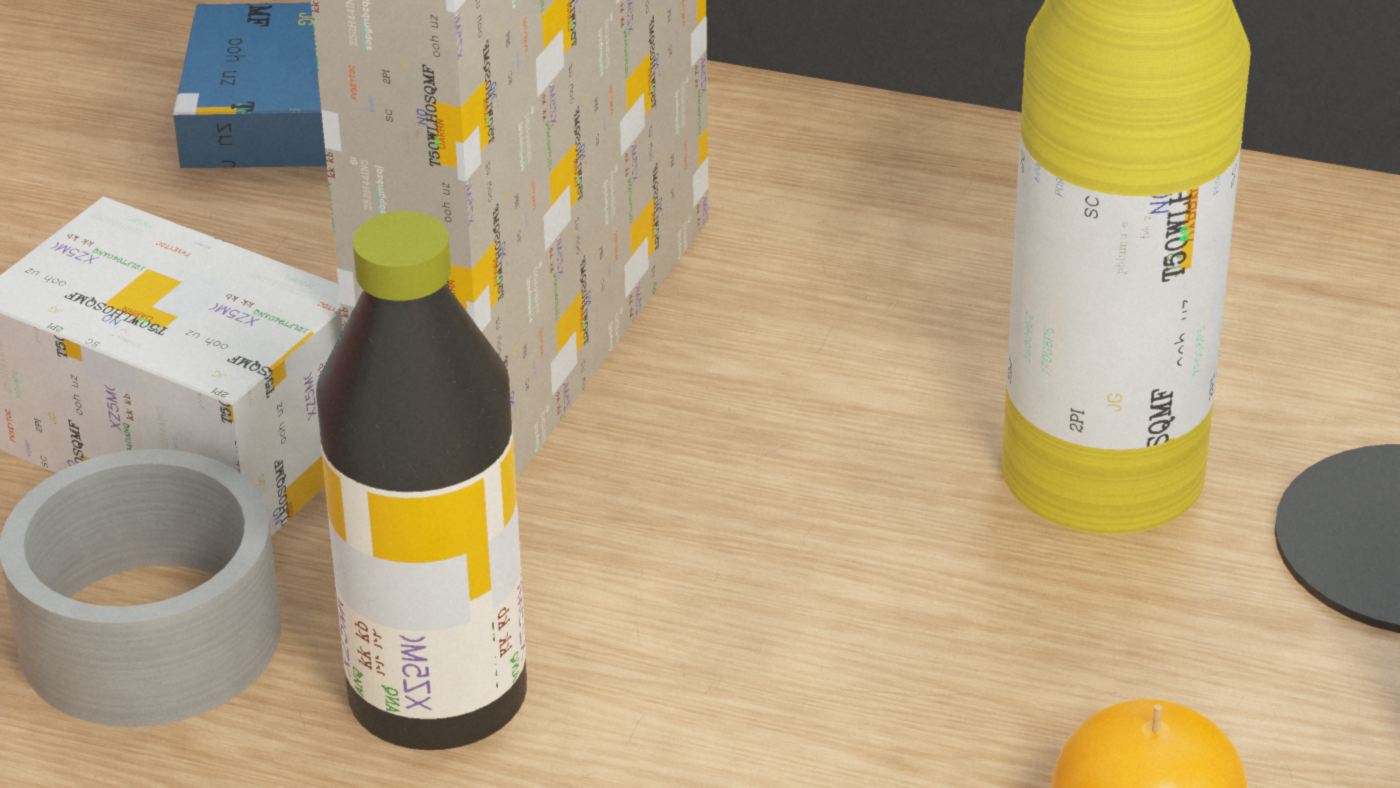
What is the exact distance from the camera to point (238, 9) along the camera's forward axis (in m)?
1.462

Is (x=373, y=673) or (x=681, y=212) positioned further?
(x=681, y=212)

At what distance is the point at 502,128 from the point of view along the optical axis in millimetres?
1157

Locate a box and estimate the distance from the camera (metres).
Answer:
(250, 88), 1.411 metres

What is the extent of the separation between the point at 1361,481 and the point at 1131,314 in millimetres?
137

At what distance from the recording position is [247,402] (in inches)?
46.51

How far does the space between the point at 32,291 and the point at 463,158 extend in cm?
19.5

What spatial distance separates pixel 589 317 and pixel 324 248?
5.75 inches

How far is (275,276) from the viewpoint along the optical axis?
1.232 meters

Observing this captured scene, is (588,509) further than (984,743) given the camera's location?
Yes

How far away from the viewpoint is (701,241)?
1.369 metres

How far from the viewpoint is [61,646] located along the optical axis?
1131 millimetres

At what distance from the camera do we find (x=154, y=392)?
119.4 centimetres

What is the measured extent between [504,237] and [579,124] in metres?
0.064

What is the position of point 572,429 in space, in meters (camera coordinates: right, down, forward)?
(-0.049, 0.014, 1.273)

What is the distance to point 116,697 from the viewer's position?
1139 millimetres

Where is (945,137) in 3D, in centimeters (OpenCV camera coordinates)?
(10.5, -11.0, 142.7)

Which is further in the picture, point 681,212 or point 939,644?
point 681,212
